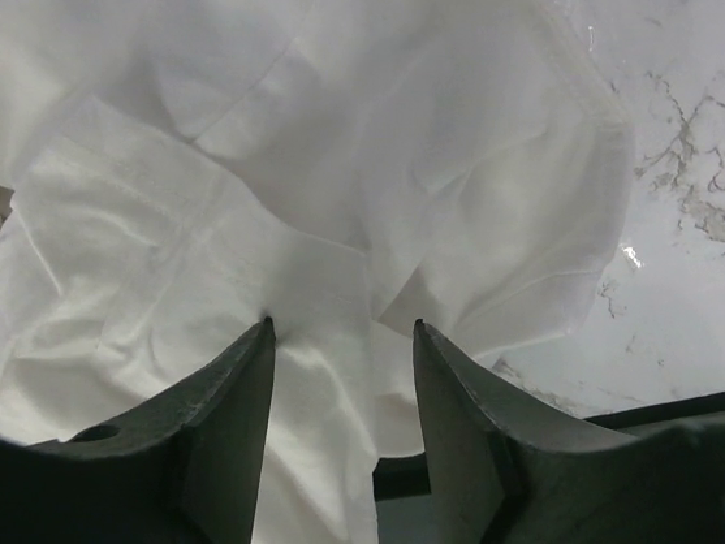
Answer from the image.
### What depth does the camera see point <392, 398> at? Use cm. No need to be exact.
Its depth is about 20 centimetres.

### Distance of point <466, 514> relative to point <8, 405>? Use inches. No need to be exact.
About 6 inches apart.

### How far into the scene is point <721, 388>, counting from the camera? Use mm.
That's 212 millimetres.

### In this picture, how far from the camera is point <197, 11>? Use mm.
Looks like 141 millimetres.

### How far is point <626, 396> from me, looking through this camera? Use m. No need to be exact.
That's 0.22 metres.

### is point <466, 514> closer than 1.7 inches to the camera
no

